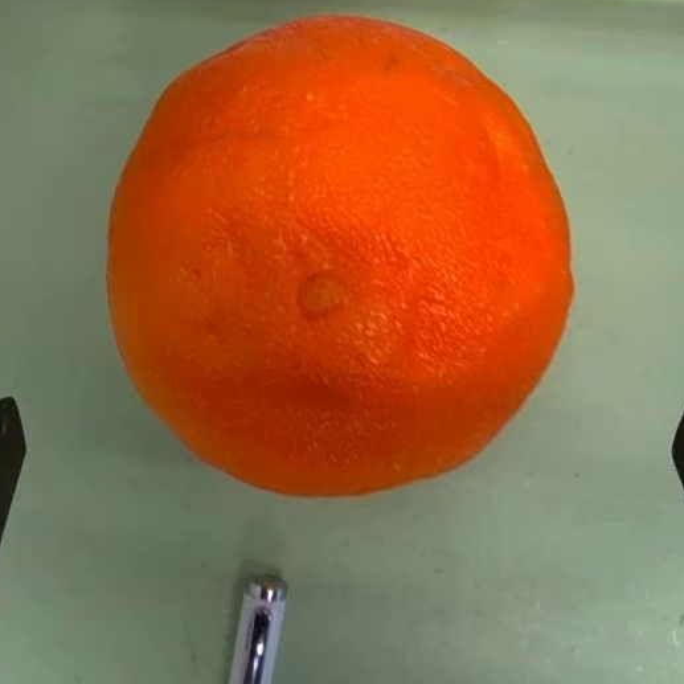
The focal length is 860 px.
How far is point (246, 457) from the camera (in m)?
0.12
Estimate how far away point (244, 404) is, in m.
0.11
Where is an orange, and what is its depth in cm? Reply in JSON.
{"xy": [338, 241], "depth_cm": 10.5}
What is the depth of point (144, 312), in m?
0.11
